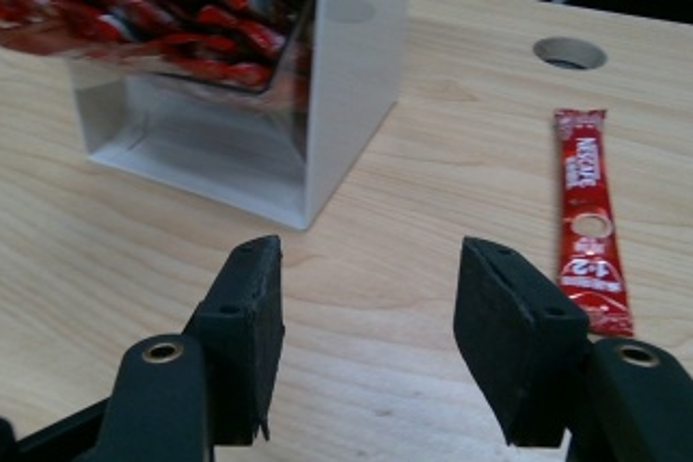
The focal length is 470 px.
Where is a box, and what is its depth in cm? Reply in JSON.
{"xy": [260, 150], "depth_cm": 25.7}
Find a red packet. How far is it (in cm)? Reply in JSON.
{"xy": [590, 277], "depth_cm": 18.7}
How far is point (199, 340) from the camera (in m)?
0.074
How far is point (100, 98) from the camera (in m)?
0.249
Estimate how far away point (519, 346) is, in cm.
7.8
